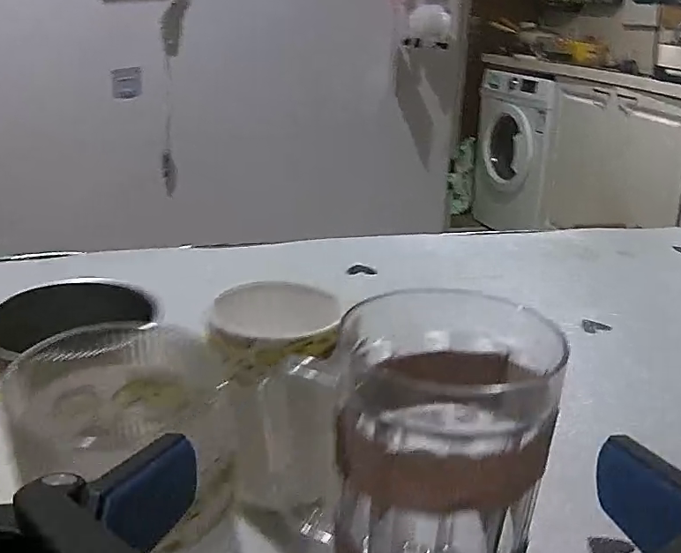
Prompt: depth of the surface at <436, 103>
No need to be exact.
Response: 4 ft.

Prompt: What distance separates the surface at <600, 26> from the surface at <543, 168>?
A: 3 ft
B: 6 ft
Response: A: 3 ft

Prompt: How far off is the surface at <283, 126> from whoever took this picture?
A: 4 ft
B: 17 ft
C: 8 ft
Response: A: 4 ft

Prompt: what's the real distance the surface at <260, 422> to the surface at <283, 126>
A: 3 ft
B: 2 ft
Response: A: 3 ft

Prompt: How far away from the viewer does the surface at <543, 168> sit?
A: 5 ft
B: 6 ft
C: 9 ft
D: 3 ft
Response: C: 9 ft

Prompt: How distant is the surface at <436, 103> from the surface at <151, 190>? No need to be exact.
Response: 2 ft.

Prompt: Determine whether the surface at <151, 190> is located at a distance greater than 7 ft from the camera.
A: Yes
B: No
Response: B: No

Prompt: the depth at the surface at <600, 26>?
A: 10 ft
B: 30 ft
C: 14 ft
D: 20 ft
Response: A: 10 ft

